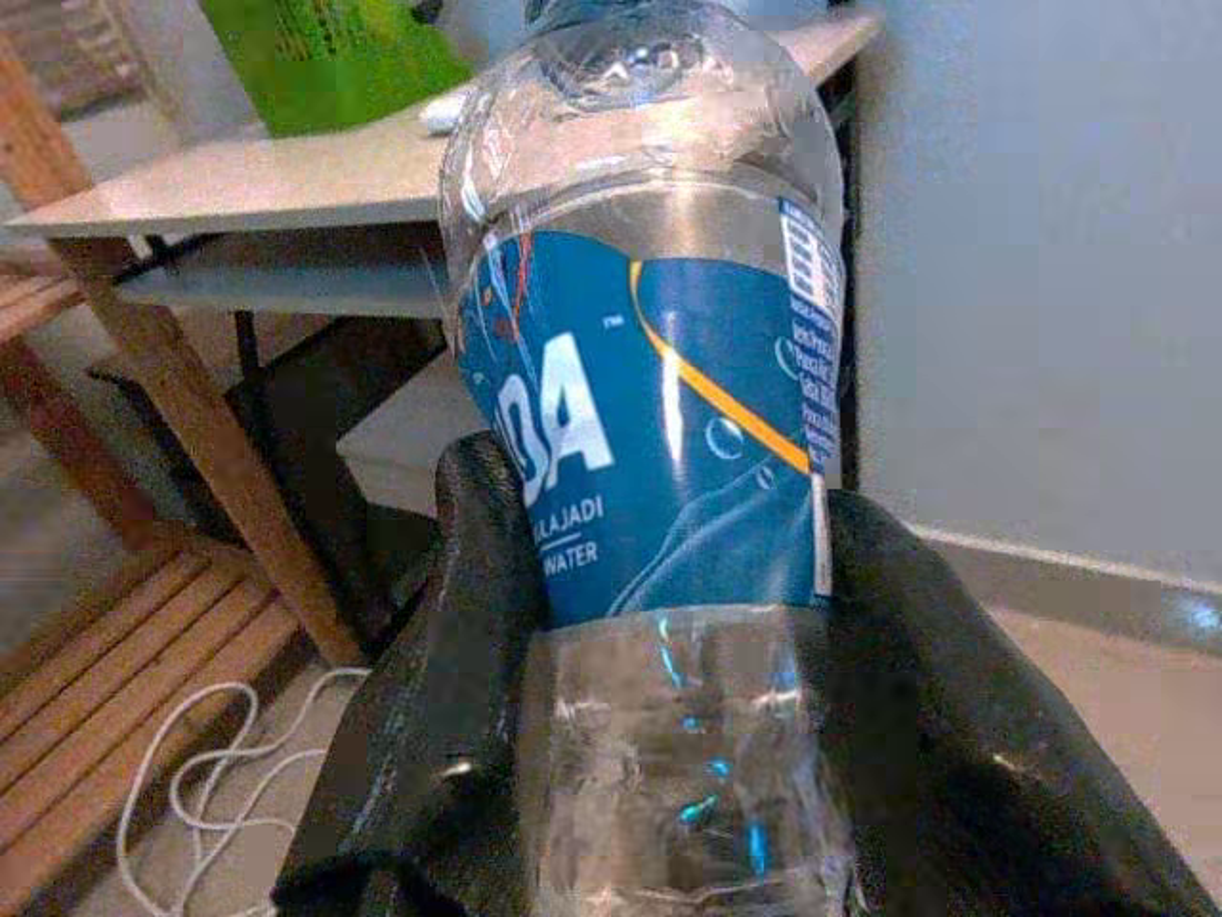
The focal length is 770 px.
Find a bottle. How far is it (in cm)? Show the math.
Pixel: (642, 190)
Edge pixels: (515, 460), (835, 455)
Span in pixels = √((835 - 515)² + (460 - 455)²) = 320 px
True span ≈ 3.5 cm
Depth = focal length × true span / span in pixels = 770 × 3.5 / 320 = 8.4 cm
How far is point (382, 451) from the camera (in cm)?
89.3
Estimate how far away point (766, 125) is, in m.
0.09
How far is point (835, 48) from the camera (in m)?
0.55
